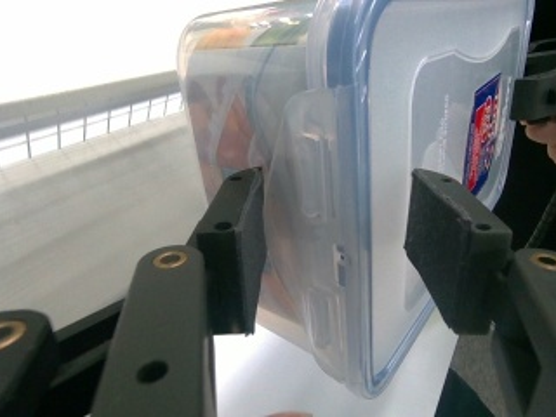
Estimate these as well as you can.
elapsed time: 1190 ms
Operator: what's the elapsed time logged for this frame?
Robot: 1190 ms
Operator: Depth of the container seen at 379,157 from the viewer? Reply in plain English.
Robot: About 10.9 centimetres.
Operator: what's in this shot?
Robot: A wrist-camera view of black gripper fingers on either side of a clear plastic container with a blue-edged lid and a red and blue label.
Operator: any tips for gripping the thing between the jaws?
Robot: Close gently and evenly so the thin clear plastic doesn't flex or slip.
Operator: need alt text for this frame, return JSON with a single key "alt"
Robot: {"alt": "Black gripper jaws around a clear plastic food container with a clip-on lid"}
